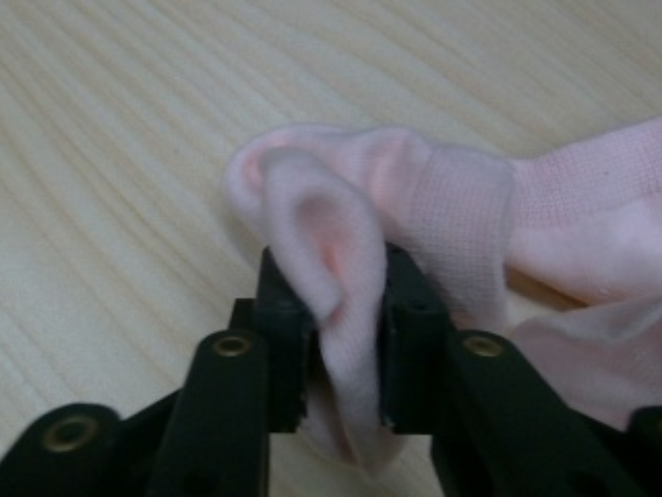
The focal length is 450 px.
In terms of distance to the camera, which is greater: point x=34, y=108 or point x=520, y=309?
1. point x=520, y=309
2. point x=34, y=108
2. point x=34, y=108
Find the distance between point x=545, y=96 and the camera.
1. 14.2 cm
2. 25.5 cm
1. 14.2 cm
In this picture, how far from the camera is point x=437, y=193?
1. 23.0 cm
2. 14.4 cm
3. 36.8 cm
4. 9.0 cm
4. 9.0 cm
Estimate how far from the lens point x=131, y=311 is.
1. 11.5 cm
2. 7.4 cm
1. 11.5 cm
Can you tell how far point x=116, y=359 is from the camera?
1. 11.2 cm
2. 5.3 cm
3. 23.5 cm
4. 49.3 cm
1. 11.2 cm
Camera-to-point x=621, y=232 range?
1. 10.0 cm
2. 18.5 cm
1. 10.0 cm
